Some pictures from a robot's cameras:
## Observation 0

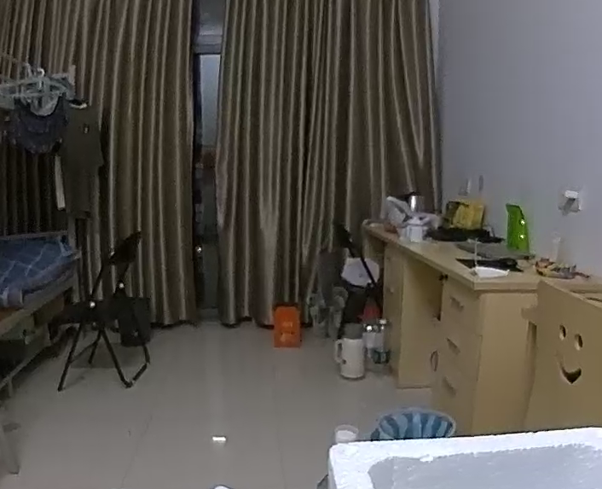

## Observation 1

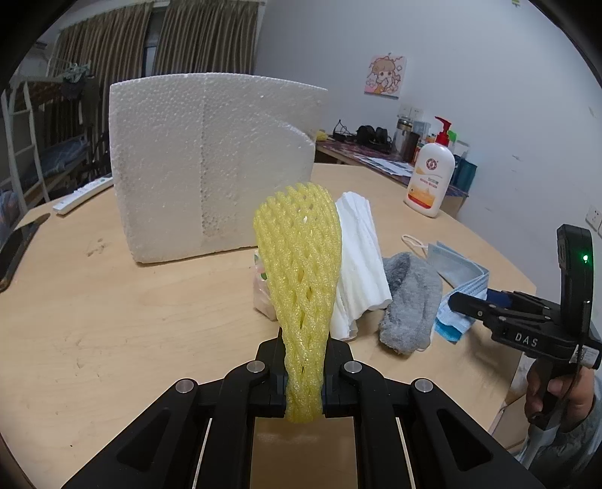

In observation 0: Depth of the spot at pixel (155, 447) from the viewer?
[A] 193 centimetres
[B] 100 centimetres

A

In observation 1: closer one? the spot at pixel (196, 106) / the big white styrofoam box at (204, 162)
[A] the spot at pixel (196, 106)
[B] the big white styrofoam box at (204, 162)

A

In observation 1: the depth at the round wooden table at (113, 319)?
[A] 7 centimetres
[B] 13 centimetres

B

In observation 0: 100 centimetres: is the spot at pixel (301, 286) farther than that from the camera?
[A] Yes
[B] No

A

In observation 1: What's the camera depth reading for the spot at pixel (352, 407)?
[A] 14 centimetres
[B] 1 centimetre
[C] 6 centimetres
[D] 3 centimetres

C

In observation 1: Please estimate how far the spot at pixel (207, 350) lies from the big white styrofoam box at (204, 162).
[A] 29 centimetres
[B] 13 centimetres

B

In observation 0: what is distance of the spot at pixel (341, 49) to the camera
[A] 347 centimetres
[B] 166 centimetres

A

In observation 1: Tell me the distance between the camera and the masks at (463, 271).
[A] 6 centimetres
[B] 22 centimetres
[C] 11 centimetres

B

